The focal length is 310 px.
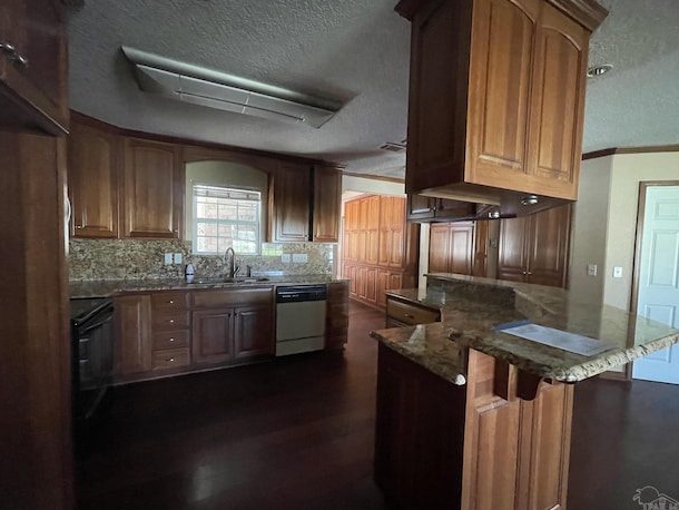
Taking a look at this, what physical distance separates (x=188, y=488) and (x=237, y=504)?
0.32 m

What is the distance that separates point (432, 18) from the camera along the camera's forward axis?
134 cm

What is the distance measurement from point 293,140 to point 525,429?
120 inches

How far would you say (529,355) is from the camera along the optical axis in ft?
3.18

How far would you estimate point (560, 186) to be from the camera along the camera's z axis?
4.88 ft

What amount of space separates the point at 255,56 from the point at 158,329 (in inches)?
100

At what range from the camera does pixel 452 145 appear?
1255 millimetres

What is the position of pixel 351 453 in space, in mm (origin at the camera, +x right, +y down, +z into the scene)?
(77, 1291, 2014)

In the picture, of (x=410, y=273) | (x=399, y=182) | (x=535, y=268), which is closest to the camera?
(x=535, y=268)

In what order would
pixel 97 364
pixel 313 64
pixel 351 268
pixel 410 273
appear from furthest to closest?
1. pixel 351 268
2. pixel 410 273
3. pixel 97 364
4. pixel 313 64

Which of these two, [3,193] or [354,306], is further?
[354,306]

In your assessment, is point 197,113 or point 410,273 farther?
point 410,273

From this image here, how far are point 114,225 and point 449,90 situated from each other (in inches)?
125

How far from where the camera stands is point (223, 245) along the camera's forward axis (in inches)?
149

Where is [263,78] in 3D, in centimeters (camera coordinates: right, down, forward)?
(-50, -115, 204)

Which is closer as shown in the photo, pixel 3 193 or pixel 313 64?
pixel 3 193

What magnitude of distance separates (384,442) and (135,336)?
248cm

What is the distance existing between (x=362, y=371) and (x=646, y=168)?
356 centimetres

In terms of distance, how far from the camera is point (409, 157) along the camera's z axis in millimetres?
1557

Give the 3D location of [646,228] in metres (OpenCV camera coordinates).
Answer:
(3.18, -0.27, 3.23)

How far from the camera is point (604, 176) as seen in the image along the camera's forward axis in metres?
3.30

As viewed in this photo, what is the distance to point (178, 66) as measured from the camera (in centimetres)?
188

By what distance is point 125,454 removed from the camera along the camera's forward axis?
1.97 m
